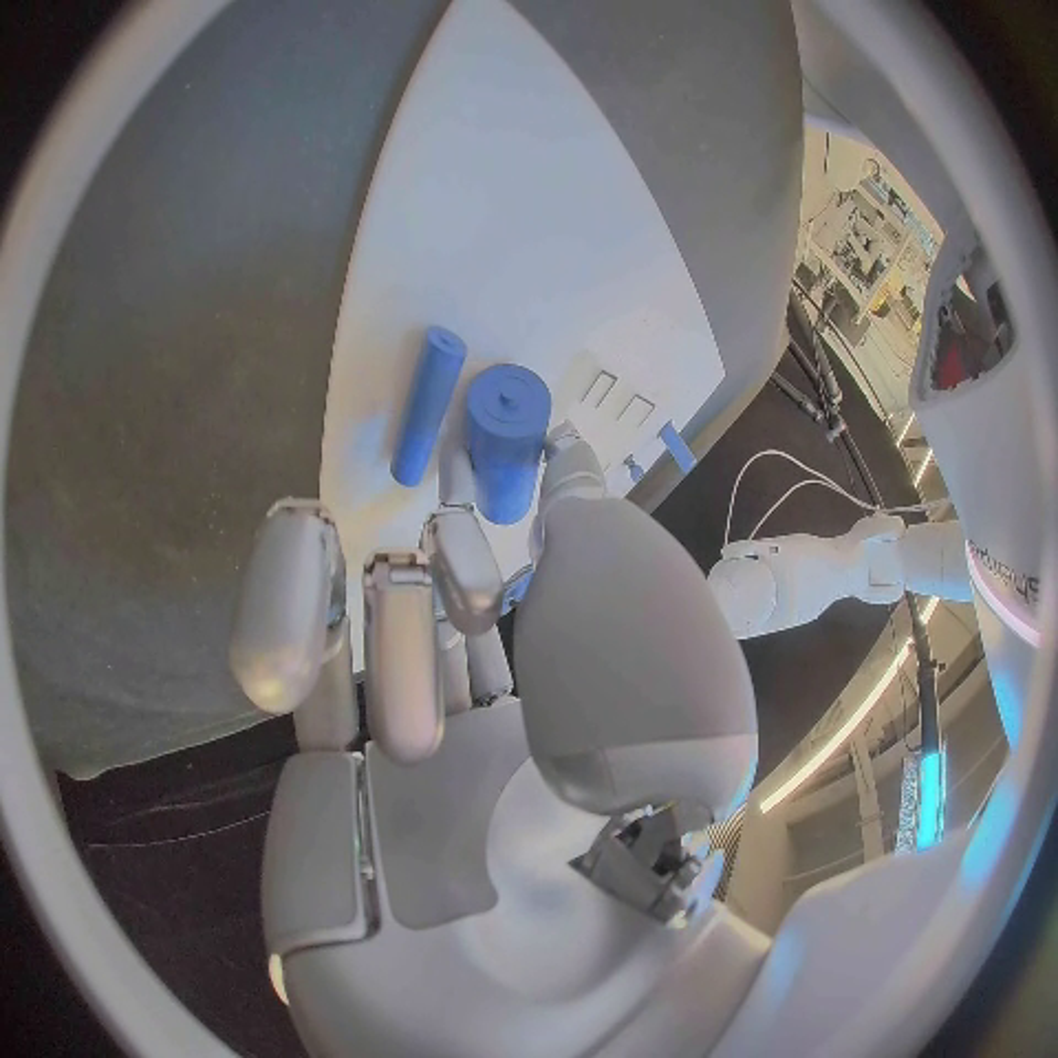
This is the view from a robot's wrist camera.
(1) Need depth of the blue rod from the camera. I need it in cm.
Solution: Approximately 9.0 centimetres
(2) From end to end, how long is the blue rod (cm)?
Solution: Approximately 5.0 centimetres
